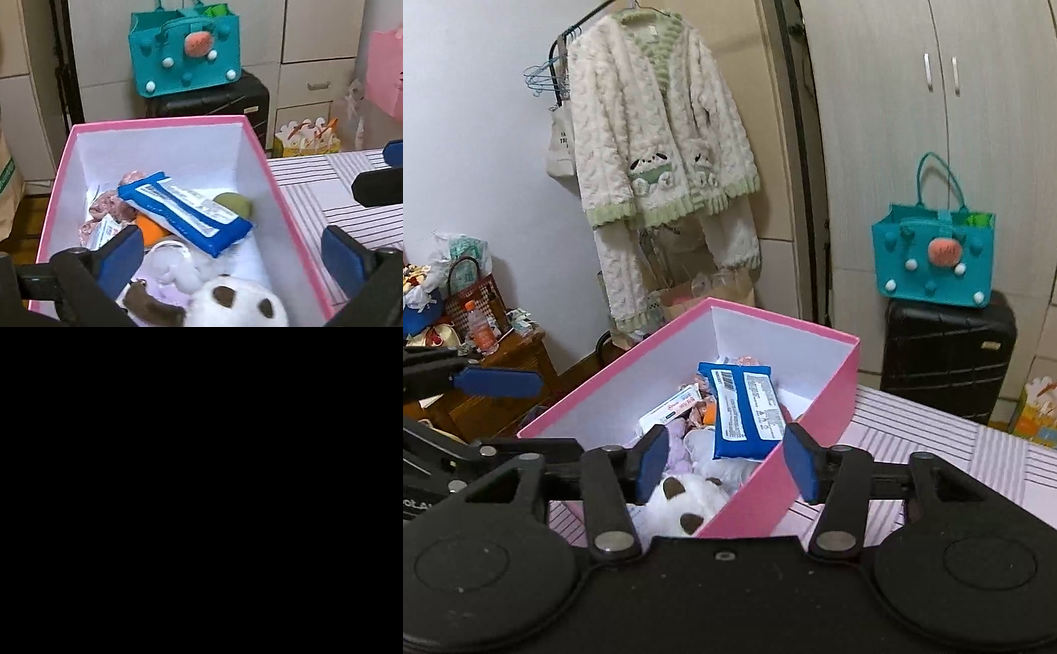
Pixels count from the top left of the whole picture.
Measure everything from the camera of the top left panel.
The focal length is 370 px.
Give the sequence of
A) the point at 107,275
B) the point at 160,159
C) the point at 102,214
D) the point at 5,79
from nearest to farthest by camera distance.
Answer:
the point at 107,275 < the point at 102,214 < the point at 160,159 < the point at 5,79

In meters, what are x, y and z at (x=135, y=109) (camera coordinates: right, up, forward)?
(-0.216, 0.174, 1.162)

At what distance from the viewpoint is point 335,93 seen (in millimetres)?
1362

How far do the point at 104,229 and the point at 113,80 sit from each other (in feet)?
2.687

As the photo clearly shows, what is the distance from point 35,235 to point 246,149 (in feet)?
3.578

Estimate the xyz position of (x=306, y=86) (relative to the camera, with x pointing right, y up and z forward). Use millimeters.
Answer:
(390, 290, 1301)

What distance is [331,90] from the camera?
1.347m

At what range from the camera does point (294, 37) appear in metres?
1.169

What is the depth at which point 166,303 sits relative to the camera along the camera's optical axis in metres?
0.279

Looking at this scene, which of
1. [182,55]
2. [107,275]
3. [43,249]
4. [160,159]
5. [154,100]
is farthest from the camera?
[154,100]

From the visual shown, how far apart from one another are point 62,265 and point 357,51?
1.419 metres

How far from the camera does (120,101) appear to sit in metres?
1.133

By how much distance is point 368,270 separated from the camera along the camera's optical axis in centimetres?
9.4

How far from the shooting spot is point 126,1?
3.130 feet

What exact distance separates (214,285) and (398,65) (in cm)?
100.4

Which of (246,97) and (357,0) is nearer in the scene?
(246,97)

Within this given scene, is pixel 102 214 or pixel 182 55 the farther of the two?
pixel 182 55

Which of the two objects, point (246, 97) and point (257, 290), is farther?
point (246, 97)

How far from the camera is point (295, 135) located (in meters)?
1.370

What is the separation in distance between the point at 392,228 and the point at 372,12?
1.051 meters

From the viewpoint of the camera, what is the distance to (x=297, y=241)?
0.884 feet

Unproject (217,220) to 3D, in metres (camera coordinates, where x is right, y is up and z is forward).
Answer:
(0.015, -0.055, 0.349)

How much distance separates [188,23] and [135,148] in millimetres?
536
